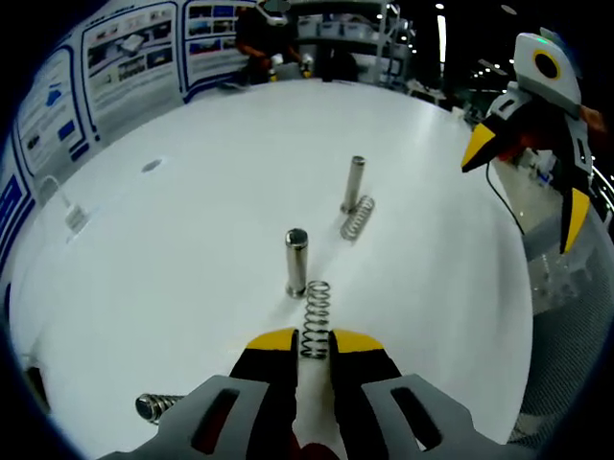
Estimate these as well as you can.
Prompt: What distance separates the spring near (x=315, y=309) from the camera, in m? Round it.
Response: 0.13

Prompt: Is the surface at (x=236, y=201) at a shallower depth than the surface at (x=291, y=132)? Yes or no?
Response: yes

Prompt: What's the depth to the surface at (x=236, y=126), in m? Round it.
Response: 0.36

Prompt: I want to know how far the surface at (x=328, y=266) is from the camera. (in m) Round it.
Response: 0.16

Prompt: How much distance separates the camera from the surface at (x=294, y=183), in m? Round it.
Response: 0.23

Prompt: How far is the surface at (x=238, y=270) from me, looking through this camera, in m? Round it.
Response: 0.15

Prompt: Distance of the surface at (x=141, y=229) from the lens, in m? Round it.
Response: 0.17

